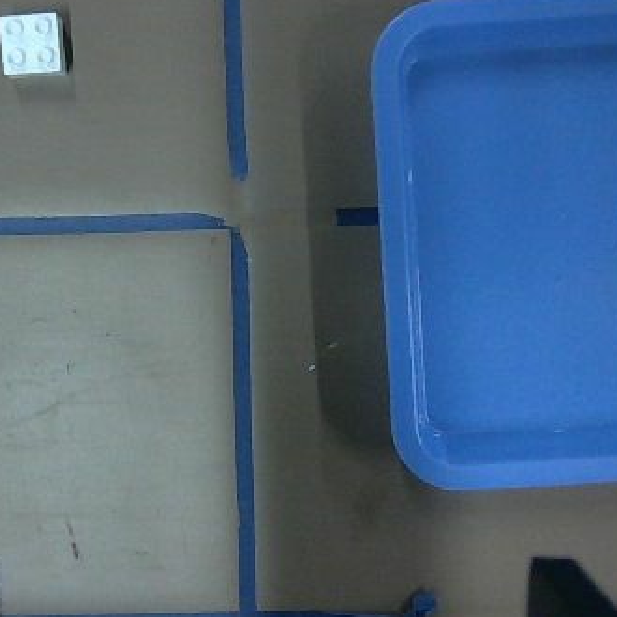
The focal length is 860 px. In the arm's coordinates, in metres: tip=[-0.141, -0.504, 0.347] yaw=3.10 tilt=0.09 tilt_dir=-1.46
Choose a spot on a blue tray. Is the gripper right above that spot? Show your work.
Blue tray: at (588, 144)
Going straight down, the gripper lands at: (236, 344)
Error right in the image ≈ 0.202 m
Error up in the image ≈ 0.111 m
Image right, in the arm's axes = (cos(yaw), sin(yaw)) = (cos(3.10), sin(3.10)) = (-0.999, 0.042)
Image up, in the arm's axes = (-sin(yaw), cos(yaw)) = (-0.042, -0.999)
Move = error right × image right + error up × image up = 0.202 × (-0.999, 0.042) + 0.111 × (-0.042, -0.999) = (-0.206, -0.102) m
Target = tip + move = (-0.141, -0.504) + (-0.206, -0.102) = (-0.347, -0.606) m
Length of the move = √((-0.206)² + (-0.102)²) = 0.230 m
Lined up (within 0.02 m)? 0.230 ≥ 0.02, so no
